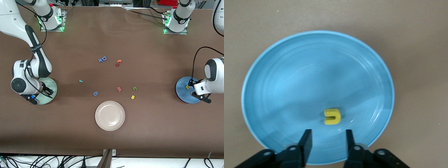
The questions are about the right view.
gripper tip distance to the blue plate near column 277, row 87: 3.6 inches
